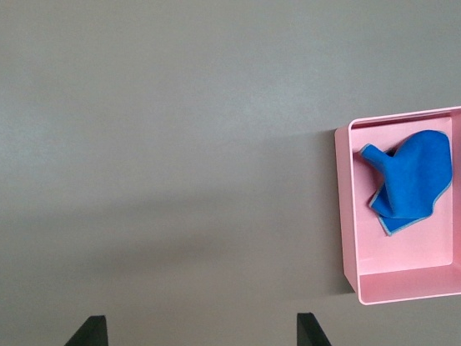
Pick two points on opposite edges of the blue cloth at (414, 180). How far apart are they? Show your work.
Physical span ≈ 14.8 cm
Opposite edges: (378, 189), (452, 171)
Span in the image = sqrt((452 - 378)^2 + (189 - 171)^2) = 76 px
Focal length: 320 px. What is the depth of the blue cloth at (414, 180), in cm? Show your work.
Distance from the camera = focal length * physical span / span in the image = 320 * 14.8 / 76 = 62.3 cm
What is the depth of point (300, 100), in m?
0.603
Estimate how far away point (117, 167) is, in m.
0.631
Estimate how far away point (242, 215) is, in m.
0.642
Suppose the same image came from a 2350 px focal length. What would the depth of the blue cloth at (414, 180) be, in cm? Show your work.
Distance from the camera = focal length * physical span / span in the image = 2350 * 14.8 / 76 = 457.6 cm
